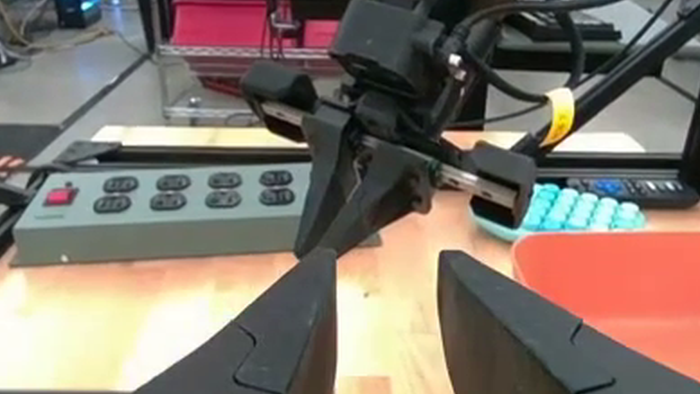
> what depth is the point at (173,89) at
302.1cm
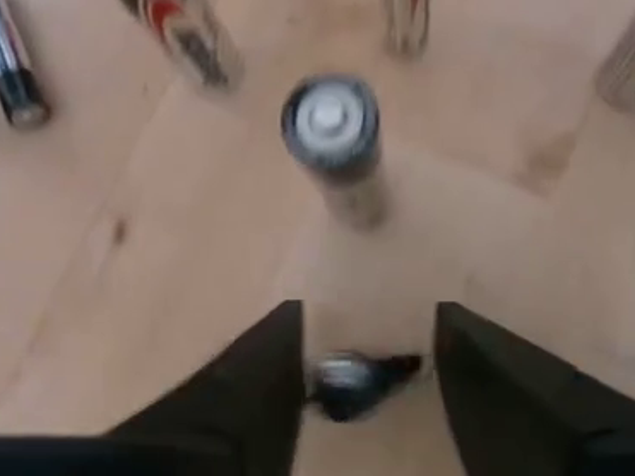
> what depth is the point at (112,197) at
13.4cm
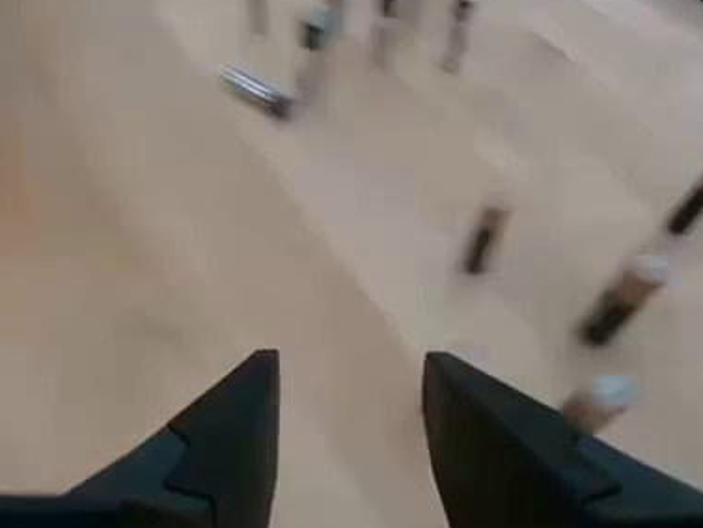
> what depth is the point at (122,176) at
28.2cm
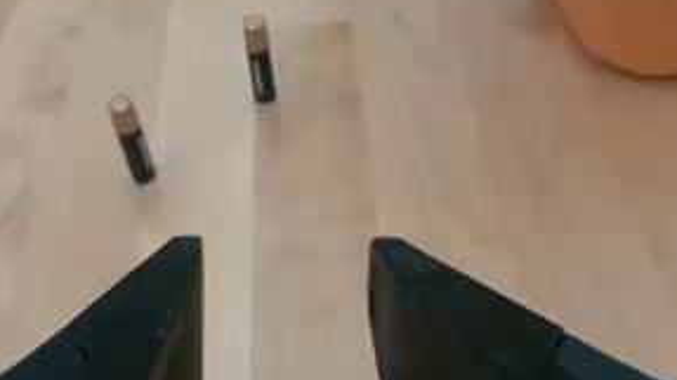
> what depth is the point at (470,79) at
34.7cm
